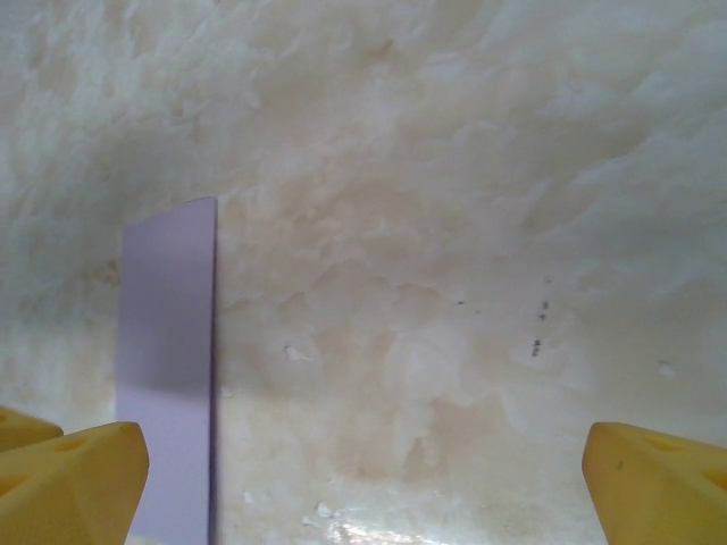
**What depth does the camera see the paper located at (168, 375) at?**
10.6 in.

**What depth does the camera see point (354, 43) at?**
8.8 in.

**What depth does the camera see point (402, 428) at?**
7.4 in.

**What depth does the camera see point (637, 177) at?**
6.0 in.

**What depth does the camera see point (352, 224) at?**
8.3 in.

